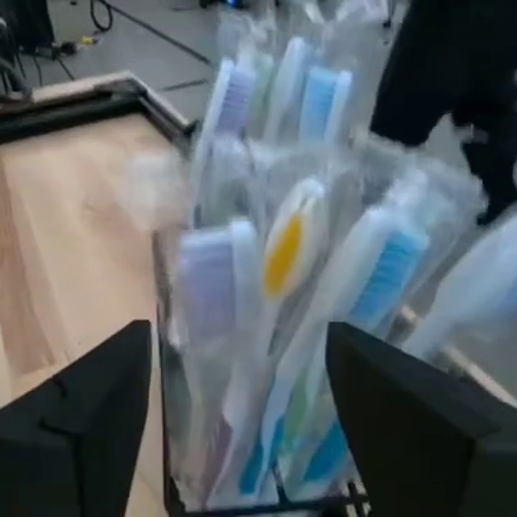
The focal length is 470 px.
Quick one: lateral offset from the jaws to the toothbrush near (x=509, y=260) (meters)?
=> Roughly 0.061 m to the right for the toothbrush near (x=509, y=260).
